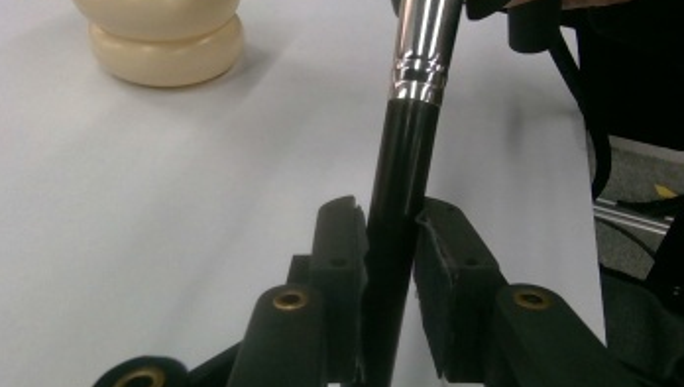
Relative to the holder at (158, 24), how far back does the point at (34, 57) sit? Reply in plain English. -> Looks like 4.8 centimeters.
Which has the lower depth value, the silver collar at (425, 38) or the point at (6, 138)? Reply in plain English. -> Closer: the silver collar at (425, 38)
Which has the larger depth value, the point at (612, 276) or the point at (83, 120)? Reply in plain English. -> The point at (612, 276) is farther.
Is the distance from the camera to the point at (462, 167) greater than the distance to the point at (162, 250)? -> yes
Q: distance between the holder at (158, 24) and the point at (612, 276)? Reply in plain English. -> Looks like 38.5 centimeters.
Distance between the point at (34, 57) and the silver collar at (425, 38) please
Reply in plain English. -> About 32.3 centimeters apart.
Any idea how far the point at (162, 250) is from the point at (107, 87)? Reply in plain English. -> approx 15.1 centimeters
